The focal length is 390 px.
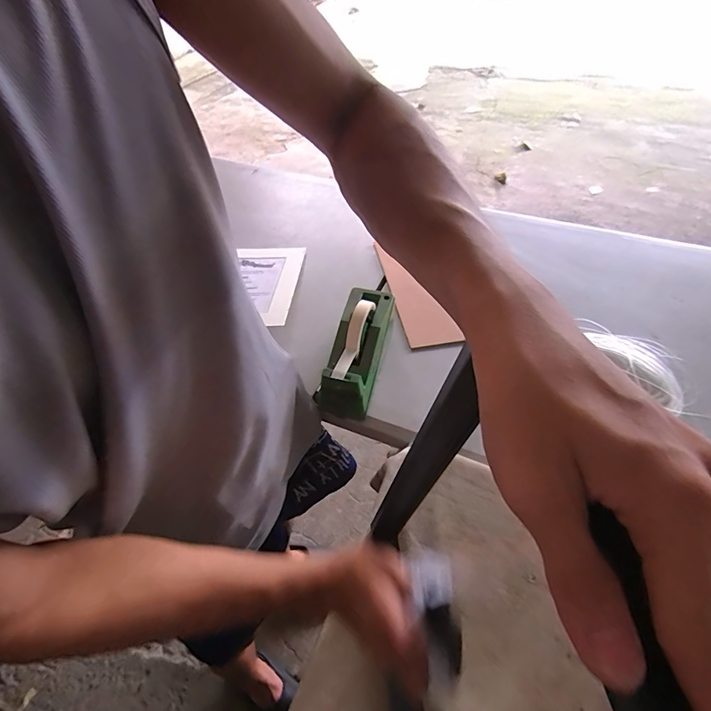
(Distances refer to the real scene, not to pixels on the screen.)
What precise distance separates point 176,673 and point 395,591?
1.067 m

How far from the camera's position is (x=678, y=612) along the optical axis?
0.112 m

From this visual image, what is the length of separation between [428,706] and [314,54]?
0.529 meters

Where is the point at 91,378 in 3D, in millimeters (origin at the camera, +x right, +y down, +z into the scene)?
(-142, 13, 211)

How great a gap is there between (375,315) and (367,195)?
367mm

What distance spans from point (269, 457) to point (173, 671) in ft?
3.155

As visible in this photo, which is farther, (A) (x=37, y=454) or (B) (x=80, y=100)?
(A) (x=37, y=454)

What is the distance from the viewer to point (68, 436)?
0.218 meters

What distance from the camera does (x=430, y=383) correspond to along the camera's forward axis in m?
0.644

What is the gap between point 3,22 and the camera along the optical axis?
0.130m

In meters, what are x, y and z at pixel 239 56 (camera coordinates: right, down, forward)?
(-0.065, -0.168, 0.219)

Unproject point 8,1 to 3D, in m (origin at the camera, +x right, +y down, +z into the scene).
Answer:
(-0.115, -0.117, 0.129)

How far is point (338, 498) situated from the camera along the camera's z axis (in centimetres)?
127.6

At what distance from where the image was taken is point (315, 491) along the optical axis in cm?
72.3

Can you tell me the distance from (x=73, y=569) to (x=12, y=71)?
304 millimetres

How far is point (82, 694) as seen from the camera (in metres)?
0.974

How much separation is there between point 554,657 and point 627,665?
0.384 meters

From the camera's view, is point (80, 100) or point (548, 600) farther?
point (548, 600)

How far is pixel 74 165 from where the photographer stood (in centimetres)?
16.3

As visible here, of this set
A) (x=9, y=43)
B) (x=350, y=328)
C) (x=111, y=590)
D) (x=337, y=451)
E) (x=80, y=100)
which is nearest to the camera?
(x=9, y=43)

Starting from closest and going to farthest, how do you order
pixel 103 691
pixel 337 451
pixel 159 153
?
pixel 159 153
pixel 337 451
pixel 103 691

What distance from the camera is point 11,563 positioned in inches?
9.38

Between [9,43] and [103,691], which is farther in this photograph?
[103,691]
